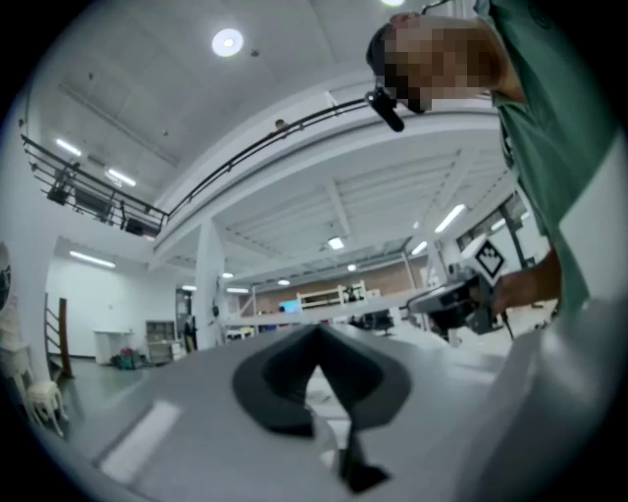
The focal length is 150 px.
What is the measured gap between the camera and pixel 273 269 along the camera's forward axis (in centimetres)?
119.6

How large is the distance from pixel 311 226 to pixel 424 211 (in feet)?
8.136

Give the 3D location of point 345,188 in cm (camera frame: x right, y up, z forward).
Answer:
(43.2, 87.8, 193.9)

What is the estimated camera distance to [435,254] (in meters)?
0.782

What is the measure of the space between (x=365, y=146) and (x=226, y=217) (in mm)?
1686

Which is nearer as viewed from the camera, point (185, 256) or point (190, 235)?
point (190, 235)

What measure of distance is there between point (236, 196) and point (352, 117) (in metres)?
1.430

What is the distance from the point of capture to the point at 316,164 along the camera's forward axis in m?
1.203

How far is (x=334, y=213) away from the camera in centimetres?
245.6

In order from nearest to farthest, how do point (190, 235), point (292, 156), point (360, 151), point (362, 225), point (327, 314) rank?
point (327, 314)
point (360, 151)
point (292, 156)
point (190, 235)
point (362, 225)

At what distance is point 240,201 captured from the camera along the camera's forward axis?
1.448 meters

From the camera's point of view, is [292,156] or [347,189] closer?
[292,156]

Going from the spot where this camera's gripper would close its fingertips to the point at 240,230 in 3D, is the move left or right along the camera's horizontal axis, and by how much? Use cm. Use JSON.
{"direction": "left", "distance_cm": 133.1}

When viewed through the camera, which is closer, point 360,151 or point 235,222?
point 360,151

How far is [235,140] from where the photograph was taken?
2.637m

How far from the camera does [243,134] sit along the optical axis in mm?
2570

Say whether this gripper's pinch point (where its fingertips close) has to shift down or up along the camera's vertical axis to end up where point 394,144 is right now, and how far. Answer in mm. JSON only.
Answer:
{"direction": "up", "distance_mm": 1043}

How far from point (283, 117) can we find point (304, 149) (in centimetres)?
216.4

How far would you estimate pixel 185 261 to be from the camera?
10.051ft

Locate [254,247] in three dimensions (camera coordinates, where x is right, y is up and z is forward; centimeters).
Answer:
(-124.7, 8.5, 293.7)

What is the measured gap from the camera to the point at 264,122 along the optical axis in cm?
242.3

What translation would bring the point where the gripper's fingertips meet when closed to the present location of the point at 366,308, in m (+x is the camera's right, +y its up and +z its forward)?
(0.323, -0.311, 0.775)

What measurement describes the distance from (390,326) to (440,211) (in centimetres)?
336.5

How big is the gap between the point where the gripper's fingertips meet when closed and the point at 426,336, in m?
1.505

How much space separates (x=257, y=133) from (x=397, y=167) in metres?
2.965

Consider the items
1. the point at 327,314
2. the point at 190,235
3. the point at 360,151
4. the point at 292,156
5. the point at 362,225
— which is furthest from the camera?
the point at 362,225

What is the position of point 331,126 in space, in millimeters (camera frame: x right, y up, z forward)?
(152, 1158, 1124)
